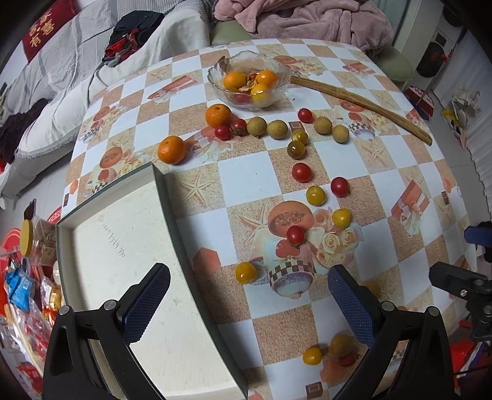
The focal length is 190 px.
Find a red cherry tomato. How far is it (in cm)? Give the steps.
Position in the image: (301, 171)
Edges: (297, 181), (306, 164)
Apparent size = sqrt((306 - 297)^2 + (181 - 164)^2) = 19 px
Actual size ≈ 2.2 cm
Depth = focal length * actual size / apparent size = 190 * 2.2 / 19 = 22.0 cm
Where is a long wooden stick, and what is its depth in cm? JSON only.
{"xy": [337, 92], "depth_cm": 26.1}
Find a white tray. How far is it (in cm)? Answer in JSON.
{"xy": [123, 230], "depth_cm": 20.9}
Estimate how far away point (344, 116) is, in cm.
25.4
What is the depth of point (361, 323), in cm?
6.1
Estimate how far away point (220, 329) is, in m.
0.175
